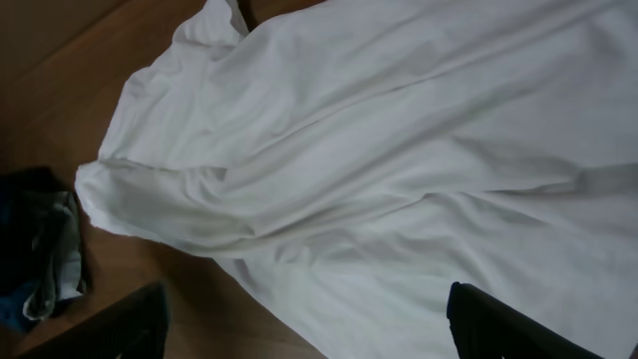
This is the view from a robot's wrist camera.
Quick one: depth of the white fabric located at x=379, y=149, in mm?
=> about 290 millimeters
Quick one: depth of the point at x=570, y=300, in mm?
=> about 230 millimeters
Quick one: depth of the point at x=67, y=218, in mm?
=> about 565 millimeters
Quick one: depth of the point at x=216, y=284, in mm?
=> about 407 millimeters
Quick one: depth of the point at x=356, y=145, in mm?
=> about 301 millimeters
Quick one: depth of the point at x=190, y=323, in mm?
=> about 438 millimeters
